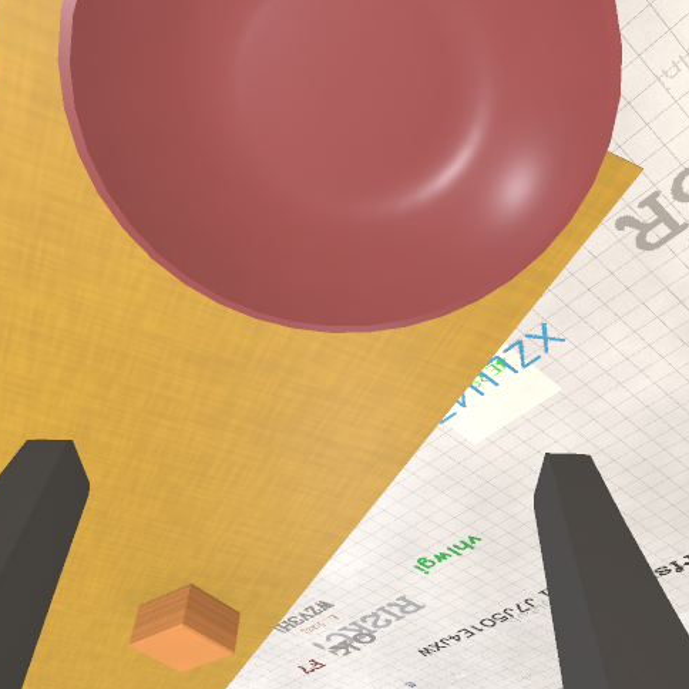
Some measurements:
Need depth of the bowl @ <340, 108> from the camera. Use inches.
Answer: 8.6 inches.
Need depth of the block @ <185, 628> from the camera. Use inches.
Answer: 15.6 inches.
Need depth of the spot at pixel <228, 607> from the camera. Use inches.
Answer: 16.9 inches.
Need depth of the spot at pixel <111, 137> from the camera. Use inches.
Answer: 8.1 inches.
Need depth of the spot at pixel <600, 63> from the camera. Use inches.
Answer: 7.2 inches.
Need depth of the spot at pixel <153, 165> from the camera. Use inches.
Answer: 8.6 inches.
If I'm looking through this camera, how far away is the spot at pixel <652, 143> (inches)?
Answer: 8.9 inches.
